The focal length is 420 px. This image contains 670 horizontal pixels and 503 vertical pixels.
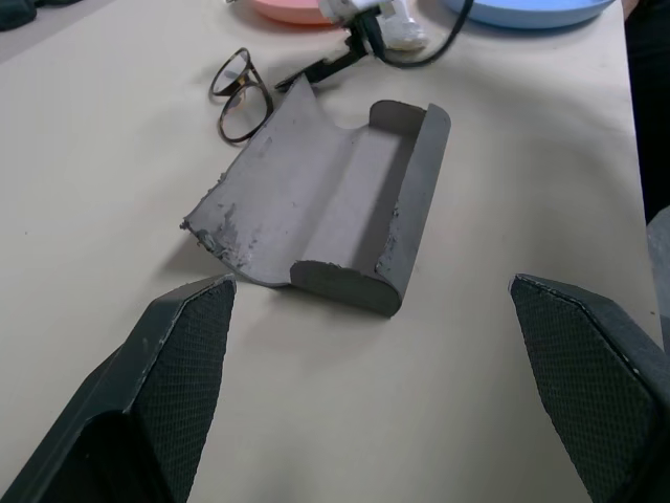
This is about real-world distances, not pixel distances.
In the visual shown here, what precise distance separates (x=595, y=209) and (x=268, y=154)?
21.7cm

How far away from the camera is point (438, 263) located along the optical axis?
237 mm

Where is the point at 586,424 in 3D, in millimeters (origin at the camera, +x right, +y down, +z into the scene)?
(44, 30, 71)

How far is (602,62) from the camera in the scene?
0.38 m

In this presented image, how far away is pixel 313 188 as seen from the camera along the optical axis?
0.28m

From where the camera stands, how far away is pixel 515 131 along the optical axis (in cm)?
31.6

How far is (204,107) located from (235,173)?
0.13m

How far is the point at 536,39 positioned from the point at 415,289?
34.2cm

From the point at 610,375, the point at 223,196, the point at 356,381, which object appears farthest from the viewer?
the point at 223,196

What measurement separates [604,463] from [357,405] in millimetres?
130

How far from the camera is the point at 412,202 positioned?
0.24m

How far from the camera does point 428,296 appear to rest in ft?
0.73

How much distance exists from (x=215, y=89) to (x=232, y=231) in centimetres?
19.3

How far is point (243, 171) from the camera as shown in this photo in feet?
0.88

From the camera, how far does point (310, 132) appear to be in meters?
0.31

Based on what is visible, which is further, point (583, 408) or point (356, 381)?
point (356, 381)

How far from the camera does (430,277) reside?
23.1cm

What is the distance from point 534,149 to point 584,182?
44mm

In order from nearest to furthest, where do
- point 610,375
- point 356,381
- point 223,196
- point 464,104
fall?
point 610,375
point 356,381
point 223,196
point 464,104

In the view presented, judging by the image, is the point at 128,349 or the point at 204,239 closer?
the point at 128,349

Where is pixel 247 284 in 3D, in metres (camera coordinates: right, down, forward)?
(-0.050, 0.018, 0.235)

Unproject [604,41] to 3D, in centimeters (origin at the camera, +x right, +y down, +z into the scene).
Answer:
(27.0, -21.3, 40.7)
